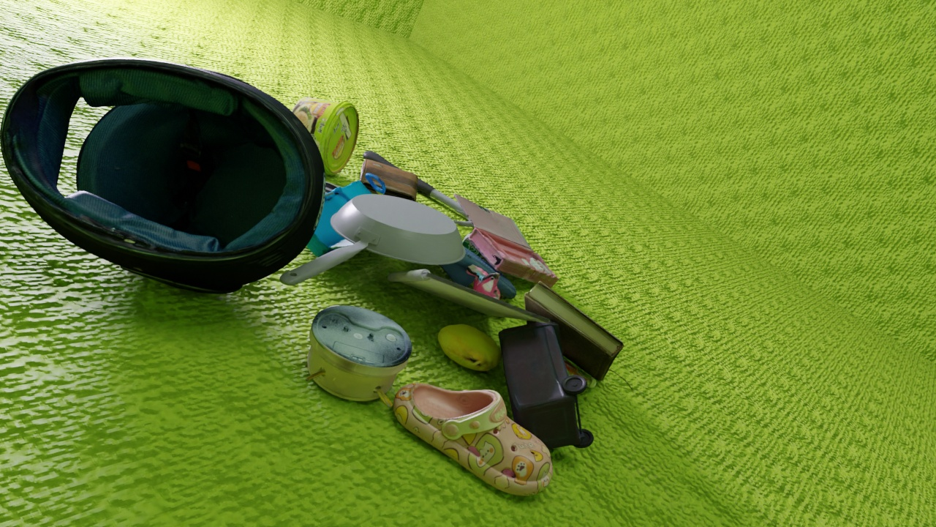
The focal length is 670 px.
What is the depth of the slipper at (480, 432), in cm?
75.1
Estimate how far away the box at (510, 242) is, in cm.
126.0
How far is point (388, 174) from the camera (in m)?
1.364
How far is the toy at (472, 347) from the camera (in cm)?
93.2
